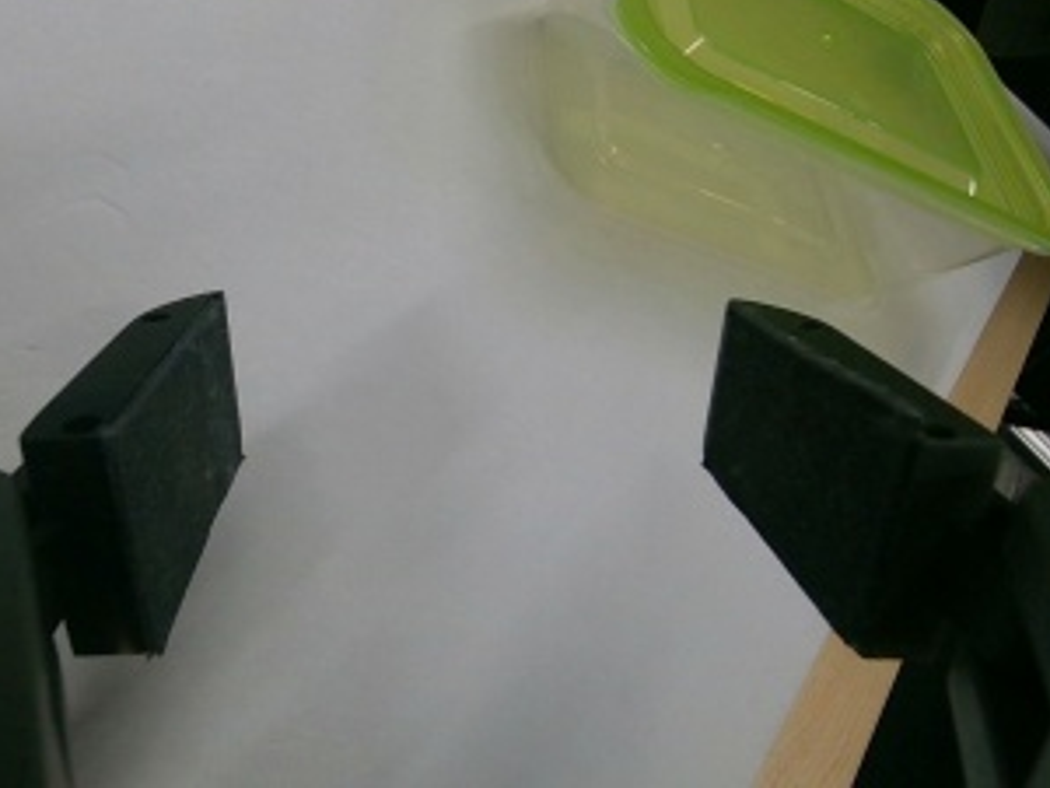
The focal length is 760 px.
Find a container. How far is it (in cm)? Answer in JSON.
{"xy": [782, 113], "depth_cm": 16.8}
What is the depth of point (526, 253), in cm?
18.6
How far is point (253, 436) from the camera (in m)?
0.133
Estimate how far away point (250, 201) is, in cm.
15.8
